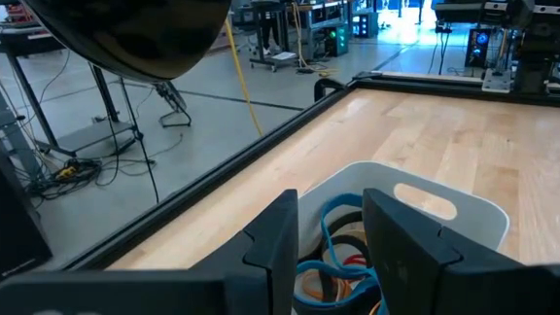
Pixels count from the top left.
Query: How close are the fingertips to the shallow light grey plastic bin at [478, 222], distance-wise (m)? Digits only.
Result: 0.193
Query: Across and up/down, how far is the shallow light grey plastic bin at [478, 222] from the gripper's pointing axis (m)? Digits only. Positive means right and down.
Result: 0.130, 0.087
